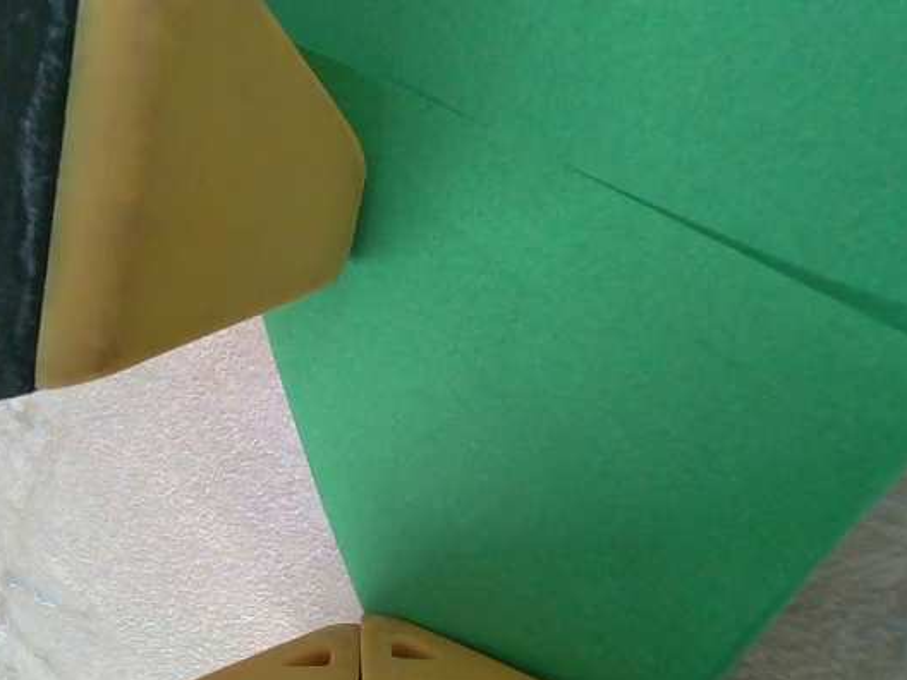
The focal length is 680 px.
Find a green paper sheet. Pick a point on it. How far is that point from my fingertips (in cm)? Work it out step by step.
Where the fingertips would meet: at (365, 651), depth ≈ 9.4 cm
Green paper sheet: at (595, 433), depth ≈ 6.6 cm
Forward = object depth - fingertip depth = 6.6 - 9.4 = -2.8 cm
Right of the fingertips ≈ 2.2 cm
Down from the fingertips ≈ -3.1 cm
Distance = √(forward² + right² + down²) = √((-2.8)² + 2.2² + (-3.1)²) = 4.7 cm
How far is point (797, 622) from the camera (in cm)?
6.4
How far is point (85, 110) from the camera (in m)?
0.043
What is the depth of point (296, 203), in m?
0.064
